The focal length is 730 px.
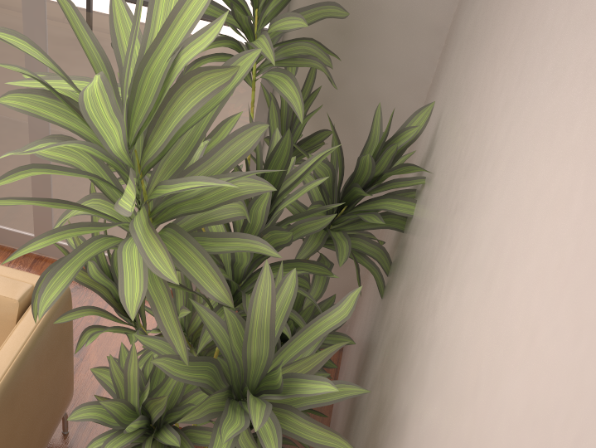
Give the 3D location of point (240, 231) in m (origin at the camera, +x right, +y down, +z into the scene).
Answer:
(-0.16, 0.02, 2.07)

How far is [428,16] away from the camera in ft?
9.35

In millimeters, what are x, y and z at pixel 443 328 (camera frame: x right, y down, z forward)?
(282, 203, 1436)

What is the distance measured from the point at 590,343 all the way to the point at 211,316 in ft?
3.14

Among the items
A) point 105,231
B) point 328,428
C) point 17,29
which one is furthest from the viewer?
point 17,29

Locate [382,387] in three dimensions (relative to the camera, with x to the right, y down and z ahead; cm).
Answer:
(23, 45, 199)

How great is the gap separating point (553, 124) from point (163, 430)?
4.00 ft

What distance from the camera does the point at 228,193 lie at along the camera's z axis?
159 centimetres

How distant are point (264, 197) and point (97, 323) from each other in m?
1.85

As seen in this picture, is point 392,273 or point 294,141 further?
point 294,141

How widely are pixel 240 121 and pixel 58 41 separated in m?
0.83

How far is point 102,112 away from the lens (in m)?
1.28

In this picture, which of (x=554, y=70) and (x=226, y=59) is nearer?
(x=554, y=70)

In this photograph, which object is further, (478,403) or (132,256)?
(132,256)

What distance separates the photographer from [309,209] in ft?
7.46

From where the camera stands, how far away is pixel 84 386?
10.2 ft

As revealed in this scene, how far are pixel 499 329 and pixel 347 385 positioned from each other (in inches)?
29.3

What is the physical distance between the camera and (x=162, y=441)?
1777 mm

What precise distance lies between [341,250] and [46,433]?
1287 mm

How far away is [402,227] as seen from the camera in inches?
98.9

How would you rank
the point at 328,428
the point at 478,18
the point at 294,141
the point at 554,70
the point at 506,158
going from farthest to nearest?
the point at 294,141, the point at 478,18, the point at 328,428, the point at 506,158, the point at 554,70

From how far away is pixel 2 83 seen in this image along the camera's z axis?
3.26 metres

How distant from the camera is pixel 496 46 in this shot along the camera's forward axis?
1761mm
